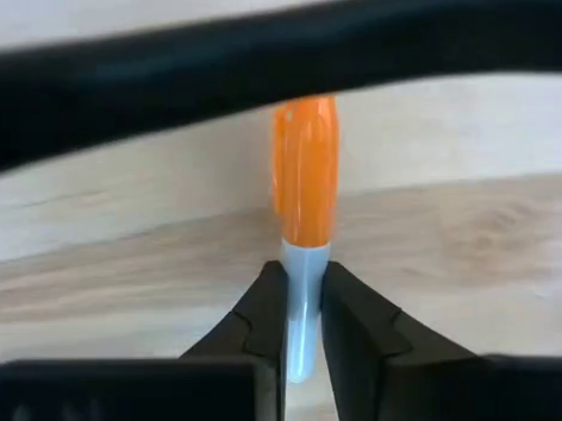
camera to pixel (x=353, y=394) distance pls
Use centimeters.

7.8

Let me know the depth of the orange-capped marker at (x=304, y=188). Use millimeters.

89

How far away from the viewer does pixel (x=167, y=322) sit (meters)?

0.122

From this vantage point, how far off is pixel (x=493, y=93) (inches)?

4.5

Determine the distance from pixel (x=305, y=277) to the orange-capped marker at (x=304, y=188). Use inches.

1.0

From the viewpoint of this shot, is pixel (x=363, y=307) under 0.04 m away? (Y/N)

N

